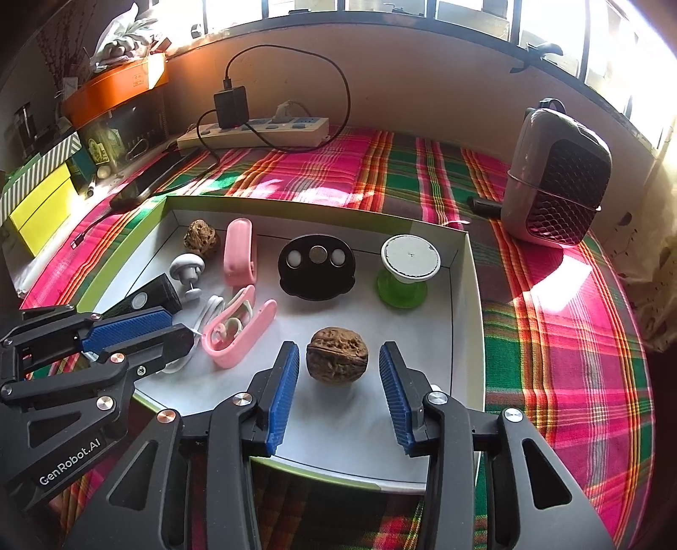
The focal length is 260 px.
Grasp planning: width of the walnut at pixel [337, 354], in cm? 2.9 centimetres.
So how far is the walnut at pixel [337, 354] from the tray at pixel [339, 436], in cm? 4.2 centimetres.
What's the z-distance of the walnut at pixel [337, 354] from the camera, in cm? 11.4 centimetres.
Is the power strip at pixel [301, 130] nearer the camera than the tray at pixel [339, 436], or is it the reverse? The tray.
